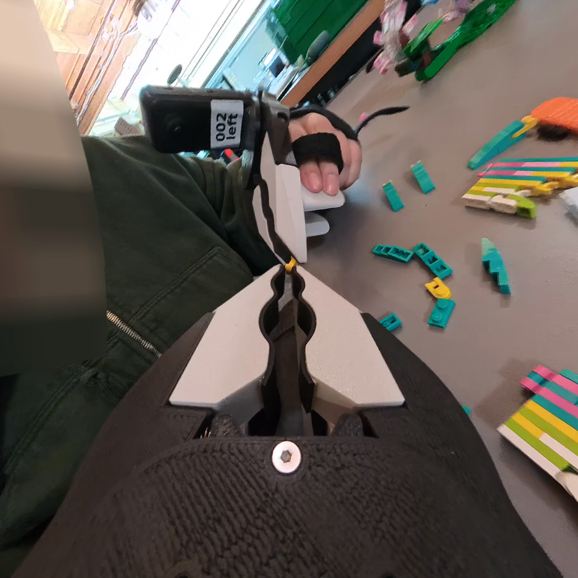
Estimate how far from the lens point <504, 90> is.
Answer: 199 mm
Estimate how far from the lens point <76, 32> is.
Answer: 3766 mm
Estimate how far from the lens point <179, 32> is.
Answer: 4436 mm
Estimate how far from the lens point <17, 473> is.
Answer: 181 mm
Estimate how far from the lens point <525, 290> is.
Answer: 113 mm
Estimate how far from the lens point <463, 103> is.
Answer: 226 mm
